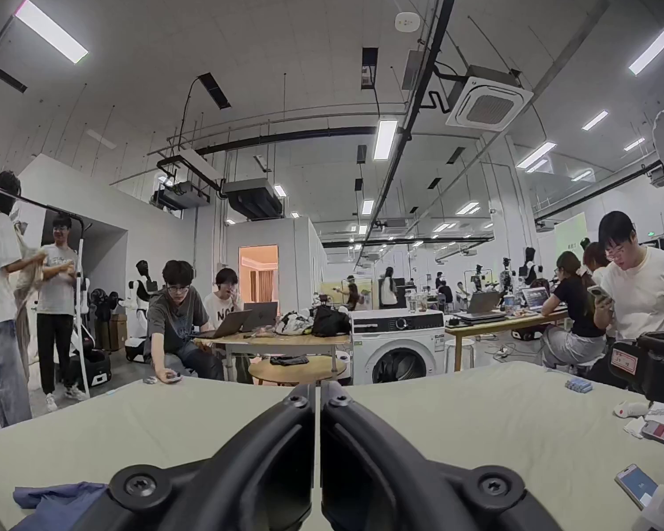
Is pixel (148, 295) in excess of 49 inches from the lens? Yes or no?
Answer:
yes
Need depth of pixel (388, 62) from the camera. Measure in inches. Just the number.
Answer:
150.5
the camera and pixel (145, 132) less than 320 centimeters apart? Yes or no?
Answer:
no
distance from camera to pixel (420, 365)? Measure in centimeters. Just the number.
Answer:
145.5
